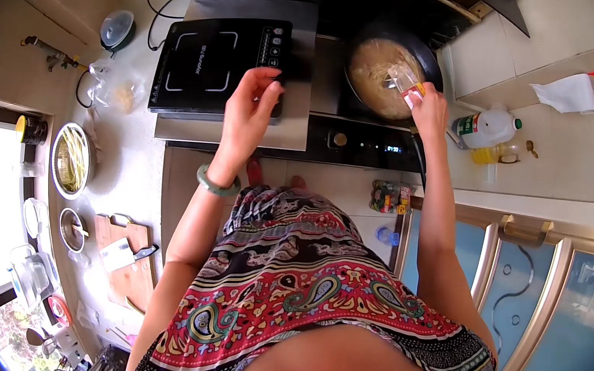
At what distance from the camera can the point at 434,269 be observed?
0.328 m

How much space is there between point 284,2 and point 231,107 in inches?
20.62

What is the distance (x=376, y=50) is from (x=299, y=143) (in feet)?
1.251

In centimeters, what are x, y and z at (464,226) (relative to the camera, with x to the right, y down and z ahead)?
(80.2, 21.6, 91.4)

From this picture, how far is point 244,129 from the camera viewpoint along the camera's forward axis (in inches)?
11.26

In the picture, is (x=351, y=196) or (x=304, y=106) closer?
(x=304, y=106)

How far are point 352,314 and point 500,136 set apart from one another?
0.670 m

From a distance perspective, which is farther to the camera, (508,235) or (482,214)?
(482,214)

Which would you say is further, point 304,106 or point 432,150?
point 304,106

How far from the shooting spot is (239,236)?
0.358 metres

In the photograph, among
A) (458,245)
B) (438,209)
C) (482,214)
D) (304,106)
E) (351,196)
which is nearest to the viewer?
(438,209)

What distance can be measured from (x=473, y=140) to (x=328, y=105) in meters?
0.494

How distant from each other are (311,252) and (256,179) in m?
1.148

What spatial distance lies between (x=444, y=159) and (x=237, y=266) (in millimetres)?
394

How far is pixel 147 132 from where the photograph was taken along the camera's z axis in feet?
2.062

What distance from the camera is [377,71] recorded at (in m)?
0.601

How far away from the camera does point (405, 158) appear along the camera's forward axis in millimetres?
800

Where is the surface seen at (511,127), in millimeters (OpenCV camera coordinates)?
(622, -155, 454)

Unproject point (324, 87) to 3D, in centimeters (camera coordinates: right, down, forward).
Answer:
(8.5, -31.1, 70.2)

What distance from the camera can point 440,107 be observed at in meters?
0.369

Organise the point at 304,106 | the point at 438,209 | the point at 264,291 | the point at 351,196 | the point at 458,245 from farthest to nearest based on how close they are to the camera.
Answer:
the point at 351,196 > the point at 458,245 > the point at 304,106 > the point at 438,209 > the point at 264,291

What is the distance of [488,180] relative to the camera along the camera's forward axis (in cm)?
75.1

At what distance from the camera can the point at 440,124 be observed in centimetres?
37.4
